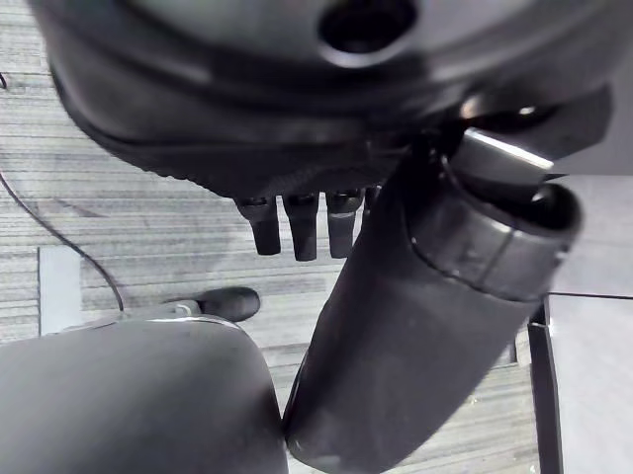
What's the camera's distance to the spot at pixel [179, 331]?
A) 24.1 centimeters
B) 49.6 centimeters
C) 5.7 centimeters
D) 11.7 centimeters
D)
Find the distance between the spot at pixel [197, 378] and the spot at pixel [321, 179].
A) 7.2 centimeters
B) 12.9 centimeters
A)
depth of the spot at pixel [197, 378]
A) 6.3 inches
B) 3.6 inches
B)
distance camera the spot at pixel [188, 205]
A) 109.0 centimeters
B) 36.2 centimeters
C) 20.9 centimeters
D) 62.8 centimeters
D)
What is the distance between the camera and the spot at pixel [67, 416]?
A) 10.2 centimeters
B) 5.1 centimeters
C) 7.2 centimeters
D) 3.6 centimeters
C)
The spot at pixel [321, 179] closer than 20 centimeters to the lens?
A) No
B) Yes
B)
